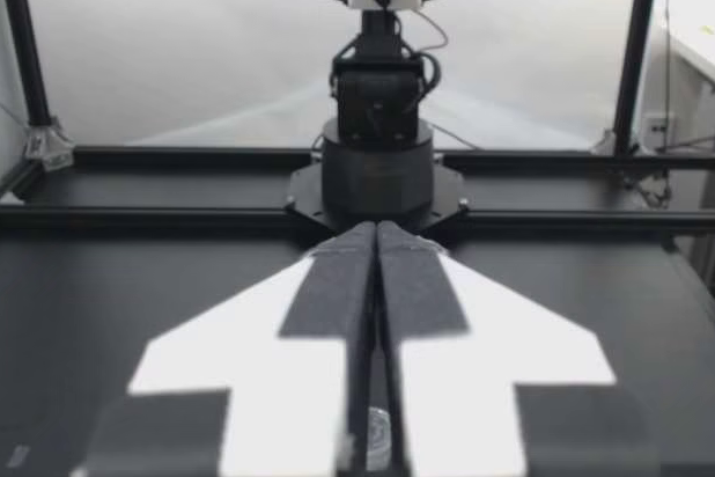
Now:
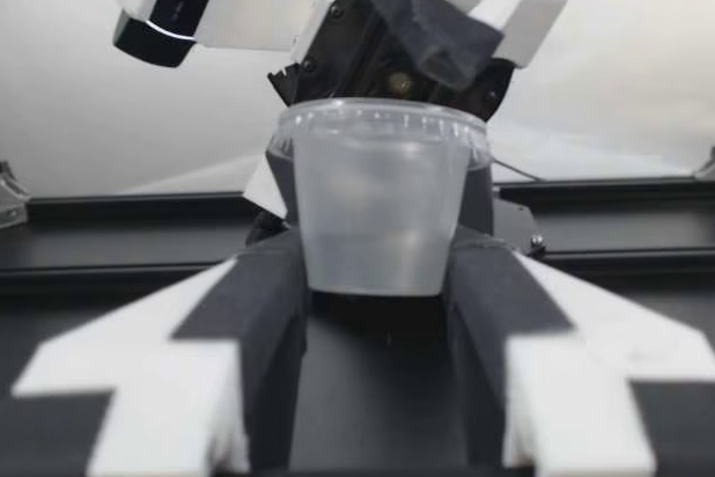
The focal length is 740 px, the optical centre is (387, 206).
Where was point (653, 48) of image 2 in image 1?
[568, 48]
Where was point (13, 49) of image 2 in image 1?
[58, 22]
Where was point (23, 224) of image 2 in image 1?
[70, 166]
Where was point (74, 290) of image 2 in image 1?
[129, 224]
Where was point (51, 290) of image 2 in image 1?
[111, 223]
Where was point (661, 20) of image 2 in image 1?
[575, 27]
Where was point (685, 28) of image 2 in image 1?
[593, 35]
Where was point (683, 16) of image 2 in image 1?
[592, 26]
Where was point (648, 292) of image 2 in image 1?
[536, 241]
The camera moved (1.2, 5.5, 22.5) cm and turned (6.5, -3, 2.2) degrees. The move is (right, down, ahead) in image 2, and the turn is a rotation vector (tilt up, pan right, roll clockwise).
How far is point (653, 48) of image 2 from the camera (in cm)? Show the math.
In image 1: (568, 48)
Lens distortion: small
Corrected for the turn = (568, 48) rotated by (-6.5, 3, -2.2) degrees = (601, 125)
Shift in y = 125 - 48 = 77 px
Pixels from centre = 125 - 206 = -81 px
Depth = (focal length · move down - pixels from centre · move ahead) / shift = (740 · 5.5 - (-81) · 22.5) / 77 = (4070 - (-1822.5)) / 77 = 5892.5 / 77 = 76.5 cm
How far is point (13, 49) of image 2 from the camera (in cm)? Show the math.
In image 1: (58, 22)
Lens distortion: small
Corrected for the turn = (58, 22) rotated by (-6.5, 3, -2.2) degrees = (105, 123)
Shift in x = 105 - 13 = 92 px
Pixels from centre = 105 - 387 = -282 px
Depth = (focal length · move right - pixels from centre · move ahead) / shift = (740 · 1.2 - (-282) · 22.5) / 92 = (888 - (-6345)) / 92 = 7233 / 92 = 78.6 cm
